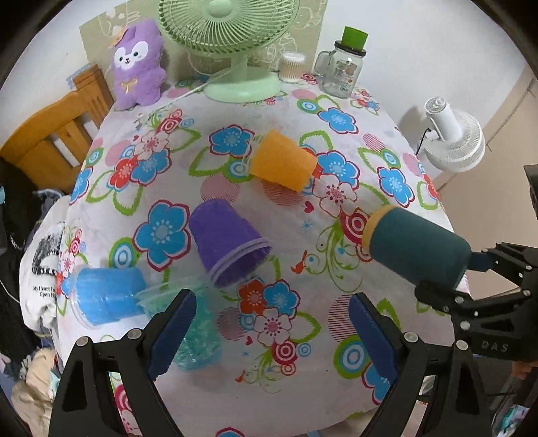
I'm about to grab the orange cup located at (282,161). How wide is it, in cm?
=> Around 7.2cm across.
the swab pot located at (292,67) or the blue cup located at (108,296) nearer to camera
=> The blue cup is in front.
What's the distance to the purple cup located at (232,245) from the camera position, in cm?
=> Roughly 16.8cm.
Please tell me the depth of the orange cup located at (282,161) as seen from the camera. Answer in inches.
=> I'd estimate 9.0in.
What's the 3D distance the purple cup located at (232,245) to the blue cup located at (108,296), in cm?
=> That's roughly 13.7cm.
